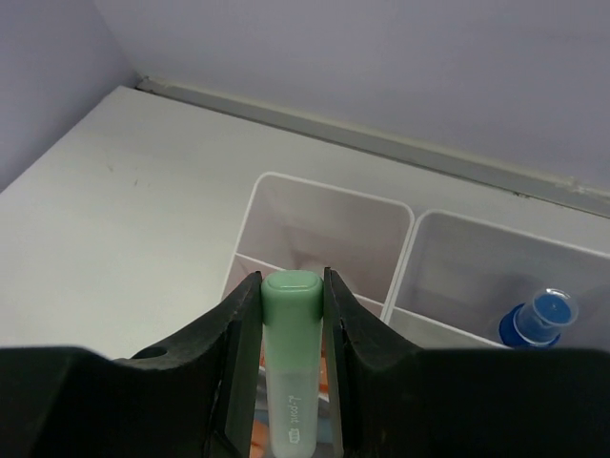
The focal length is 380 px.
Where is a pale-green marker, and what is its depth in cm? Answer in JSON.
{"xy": [291, 291], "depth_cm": 13.0}
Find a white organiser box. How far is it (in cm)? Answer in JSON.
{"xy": [469, 269], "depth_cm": 20.9}
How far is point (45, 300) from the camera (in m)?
0.376
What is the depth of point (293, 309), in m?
0.132
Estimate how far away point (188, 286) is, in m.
0.352
